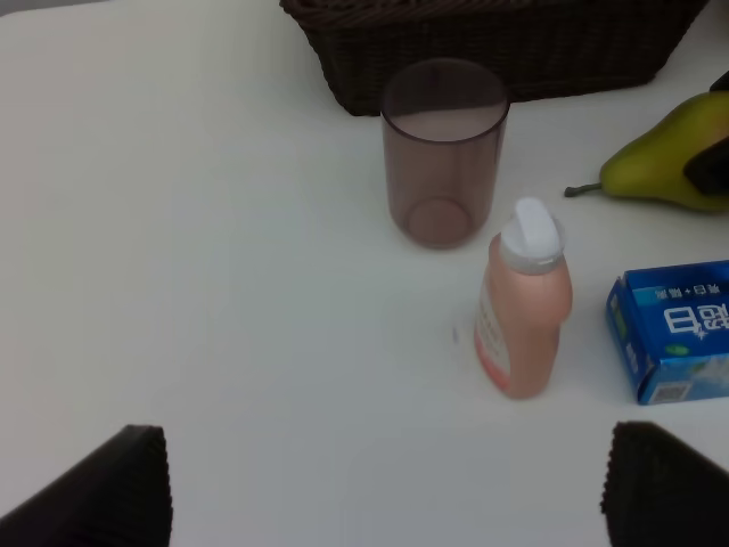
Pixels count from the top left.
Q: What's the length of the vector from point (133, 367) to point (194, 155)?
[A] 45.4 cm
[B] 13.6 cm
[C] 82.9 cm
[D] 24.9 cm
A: B
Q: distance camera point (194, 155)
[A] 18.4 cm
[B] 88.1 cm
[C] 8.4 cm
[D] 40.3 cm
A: D
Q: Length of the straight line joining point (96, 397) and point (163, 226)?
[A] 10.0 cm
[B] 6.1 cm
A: A
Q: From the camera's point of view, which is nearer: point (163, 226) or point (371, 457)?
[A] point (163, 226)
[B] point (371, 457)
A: B
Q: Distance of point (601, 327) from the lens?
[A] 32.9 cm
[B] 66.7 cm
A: A
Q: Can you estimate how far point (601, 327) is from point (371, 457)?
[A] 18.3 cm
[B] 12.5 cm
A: B
